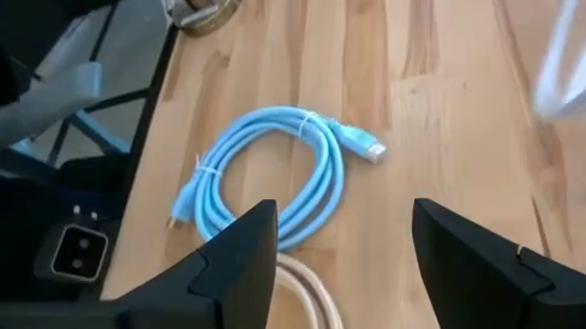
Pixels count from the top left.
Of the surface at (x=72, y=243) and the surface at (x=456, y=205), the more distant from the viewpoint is the surface at (x=72, y=243).
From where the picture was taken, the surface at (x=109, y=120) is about 2.249 meters away.
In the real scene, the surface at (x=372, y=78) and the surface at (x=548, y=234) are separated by 0.185 meters, point to point.
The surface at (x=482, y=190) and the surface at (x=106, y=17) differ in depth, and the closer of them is the surface at (x=482, y=190).
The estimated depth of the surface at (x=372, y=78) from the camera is 0.342 meters.
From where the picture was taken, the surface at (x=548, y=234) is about 0.227 meters away.
